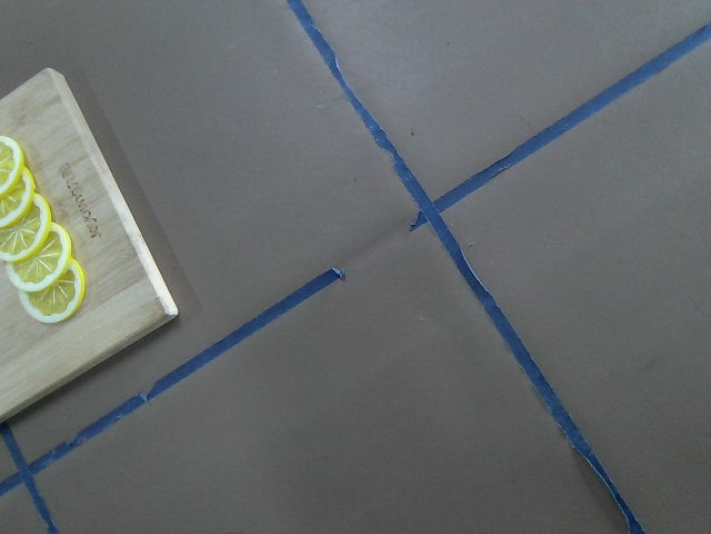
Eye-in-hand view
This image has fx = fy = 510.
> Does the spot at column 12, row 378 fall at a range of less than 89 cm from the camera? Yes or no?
Yes
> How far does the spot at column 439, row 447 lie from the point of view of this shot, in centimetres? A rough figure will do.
37 cm
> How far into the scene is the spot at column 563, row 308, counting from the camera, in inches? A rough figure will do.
14 in
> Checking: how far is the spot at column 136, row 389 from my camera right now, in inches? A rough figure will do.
16 in
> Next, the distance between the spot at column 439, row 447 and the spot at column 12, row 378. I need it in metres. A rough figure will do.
0.35 m
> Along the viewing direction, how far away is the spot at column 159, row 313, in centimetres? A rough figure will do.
40 cm
